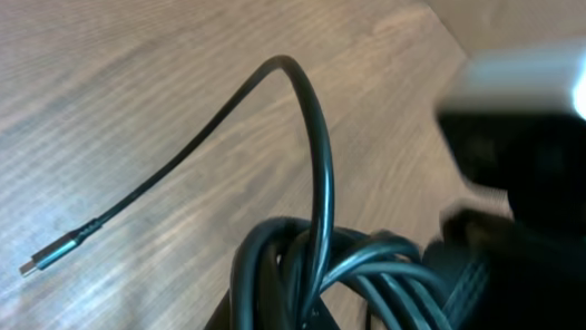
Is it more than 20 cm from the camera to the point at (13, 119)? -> Yes
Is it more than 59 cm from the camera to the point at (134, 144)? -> No
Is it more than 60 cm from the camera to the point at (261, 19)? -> No
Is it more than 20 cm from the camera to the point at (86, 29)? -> Yes
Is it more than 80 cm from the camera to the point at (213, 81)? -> No
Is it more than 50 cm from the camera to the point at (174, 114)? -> No
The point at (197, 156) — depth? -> 33.6 cm
